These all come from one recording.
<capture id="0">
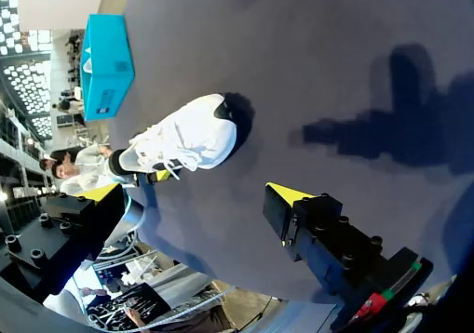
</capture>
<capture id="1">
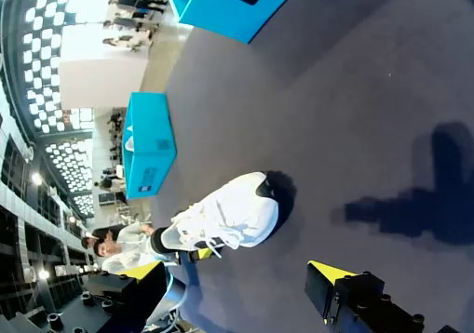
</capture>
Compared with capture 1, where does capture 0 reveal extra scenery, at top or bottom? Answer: bottom
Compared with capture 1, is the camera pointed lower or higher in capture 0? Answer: lower
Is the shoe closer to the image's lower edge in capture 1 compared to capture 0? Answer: yes
